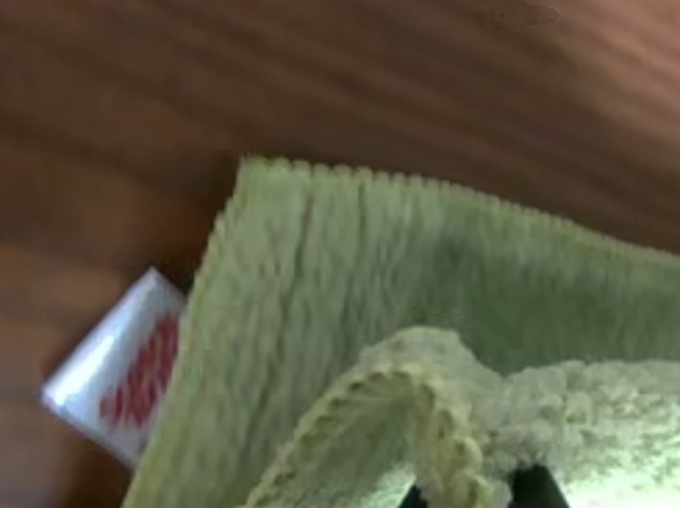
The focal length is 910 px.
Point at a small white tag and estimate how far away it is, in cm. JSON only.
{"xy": [104, 390], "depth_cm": 12.4}
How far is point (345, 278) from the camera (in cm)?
13.3
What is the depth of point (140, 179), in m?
0.12
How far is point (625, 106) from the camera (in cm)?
17.7
